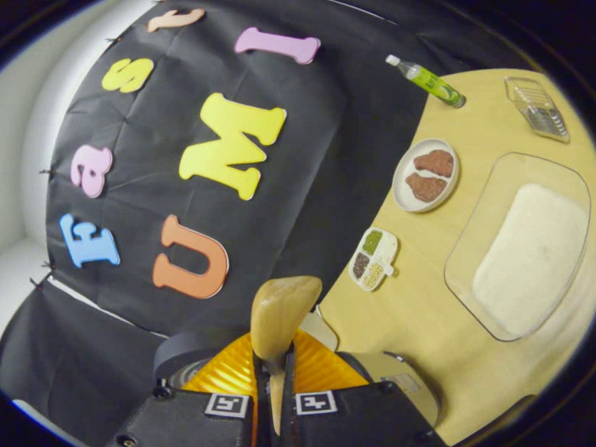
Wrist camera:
In camera coordinates, the surface at (332, 99) has a depth of 66.1 centimetres.
From the lens, the surface at (299, 287) is about 10.3 centimetres away.
Comparing the surface at (318, 270) and the surface at (404, 176), the more distant object is the surface at (318, 270).
Of the surface at (236, 399) and the surface at (300, 346), the camera is closer to the surface at (236, 399).
Measured from the camera, the surface at (206, 398) is 5.1 centimetres away.
The actual distance between the surface at (236, 399) and the surface at (299, 287) is close to 6.3 centimetres.
